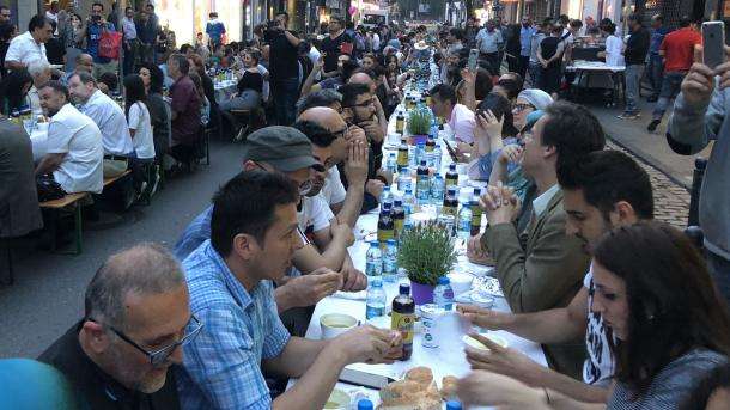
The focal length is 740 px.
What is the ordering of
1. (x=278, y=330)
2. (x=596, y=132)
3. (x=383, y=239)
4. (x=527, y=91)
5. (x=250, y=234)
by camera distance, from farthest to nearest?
1. (x=527, y=91)
2. (x=383, y=239)
3. (x=596, y=132)
4. (x=278, y=330)
5. (x=250, y=234)

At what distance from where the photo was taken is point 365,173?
15.2 ft

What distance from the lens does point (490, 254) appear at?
3.87 meters

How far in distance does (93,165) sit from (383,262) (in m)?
3.63

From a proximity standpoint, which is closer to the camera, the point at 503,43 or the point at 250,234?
the point at 250,234

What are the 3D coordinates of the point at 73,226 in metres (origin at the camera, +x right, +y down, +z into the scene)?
(-2.71, 0.20, 6.84)

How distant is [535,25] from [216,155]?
13881 millimetres

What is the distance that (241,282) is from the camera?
8.11ft

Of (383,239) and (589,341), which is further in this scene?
(383,239)

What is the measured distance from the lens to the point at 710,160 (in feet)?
10.9

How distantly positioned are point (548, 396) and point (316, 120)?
2.56 metres

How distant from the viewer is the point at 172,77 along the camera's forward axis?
9.45 m

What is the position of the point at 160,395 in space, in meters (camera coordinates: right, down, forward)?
(-0.56, 0.52, 2.01)

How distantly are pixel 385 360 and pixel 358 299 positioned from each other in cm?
74

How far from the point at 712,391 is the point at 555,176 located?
5.98 feet

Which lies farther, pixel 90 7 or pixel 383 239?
pixel 90 7

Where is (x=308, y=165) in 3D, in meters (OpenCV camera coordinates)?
(-0.28, -0.19, 3.58)

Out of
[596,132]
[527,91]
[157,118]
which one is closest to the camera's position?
[596,132]

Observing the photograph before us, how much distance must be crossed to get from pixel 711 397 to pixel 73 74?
7463 mm

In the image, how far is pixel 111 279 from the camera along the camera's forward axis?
183 centimetres

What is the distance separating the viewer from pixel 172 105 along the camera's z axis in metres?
9.00

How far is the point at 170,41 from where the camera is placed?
18922 mm

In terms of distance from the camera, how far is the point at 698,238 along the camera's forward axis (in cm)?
315
